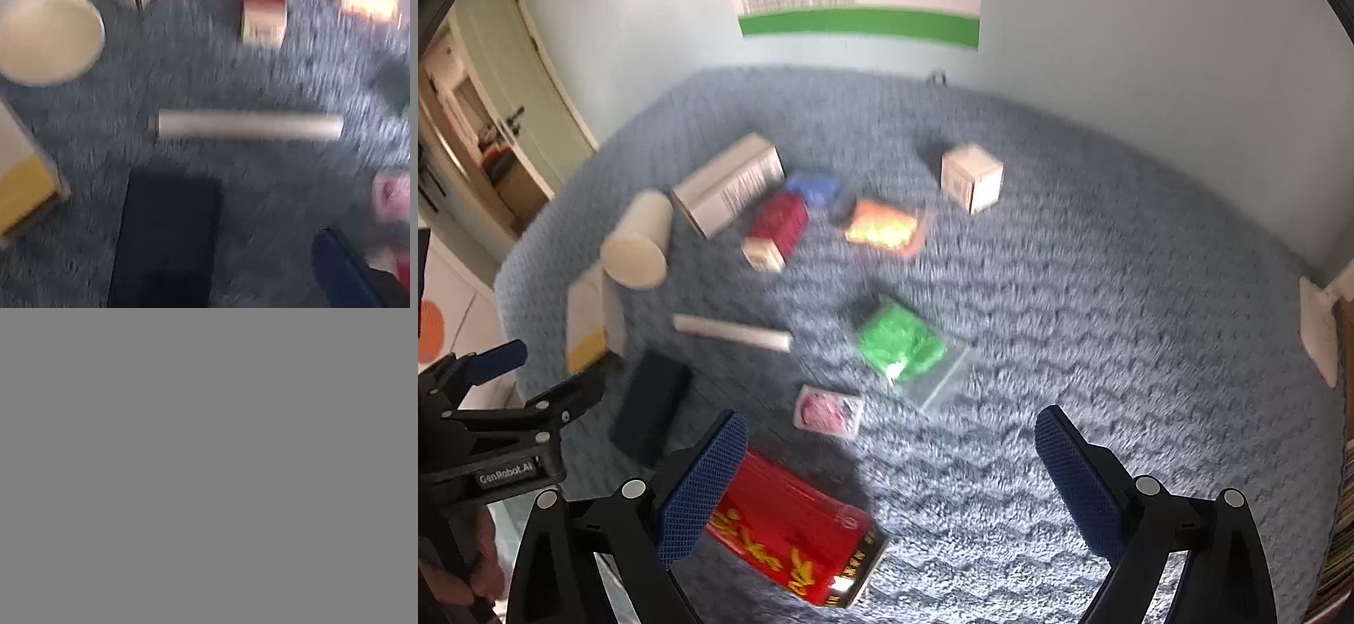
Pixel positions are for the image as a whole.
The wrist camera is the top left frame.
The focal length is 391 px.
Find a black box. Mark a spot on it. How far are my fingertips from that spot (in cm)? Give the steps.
Where the fingertips would meet: pixel (154, 231), depth ≈ 13.1 cm
Black box: pixel (162, 257), depth ≈ 18.0 cm
Forward = object depth - fingertip depth = 18.0 - 13.1 = 4.9 cm
Right of the fingertips ≈ 0.4 cm
Down from the fingertips ≈ 2.6 cm
Distance = √(forward² + right² + down²) = √(4.9² + 0.4² + 2.6²) = 5.6 cm
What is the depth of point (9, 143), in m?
0.191
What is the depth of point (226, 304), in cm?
18.3
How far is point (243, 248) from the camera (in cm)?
19.4
